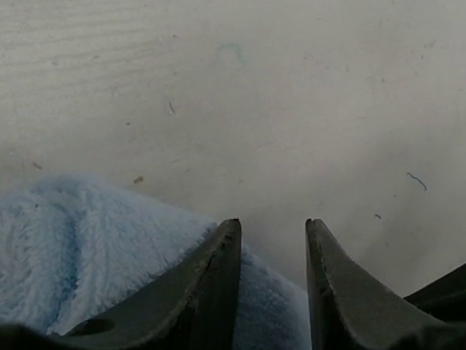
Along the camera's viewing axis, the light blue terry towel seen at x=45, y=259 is 5in out.
